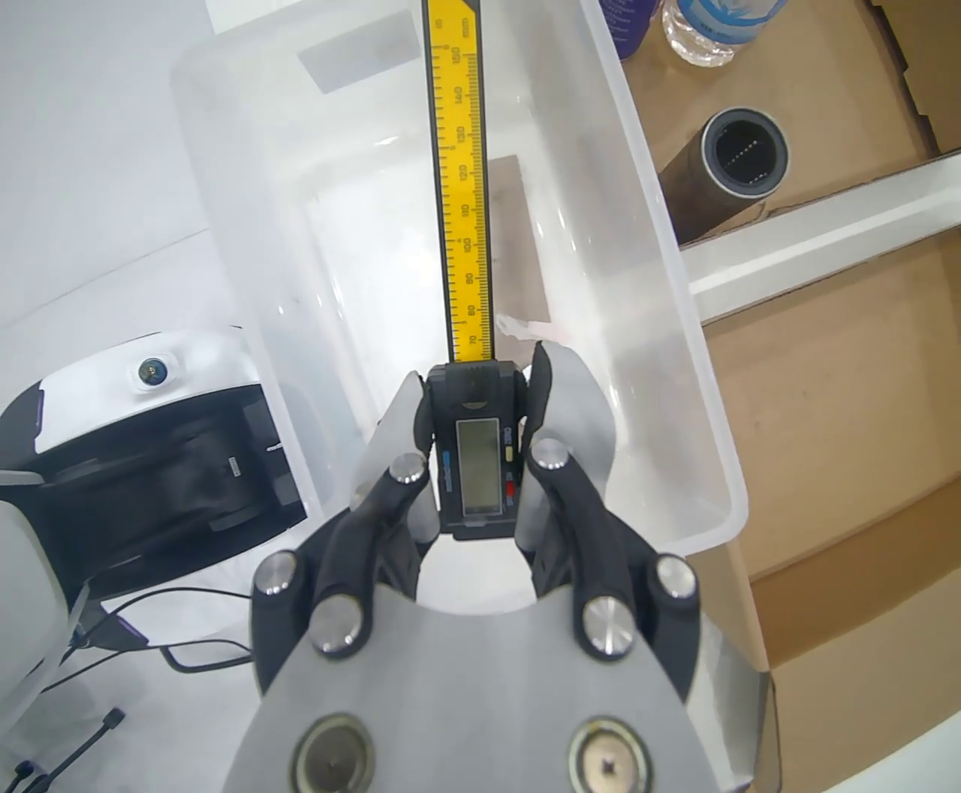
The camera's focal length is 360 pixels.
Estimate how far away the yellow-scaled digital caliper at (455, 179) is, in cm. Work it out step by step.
Physical size ≈ 1.5 cm
Endpoints: (436, 181), (486, 178)
Apparent size = √((486 − 436)² + (181 − 178)²) = 50 px
Depth = focal length × physical size / apparent size = 360 × 1.5 / 50 = 10.8 cm
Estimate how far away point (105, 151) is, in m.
0.93
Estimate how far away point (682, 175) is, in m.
0.20
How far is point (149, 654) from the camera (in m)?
0.95
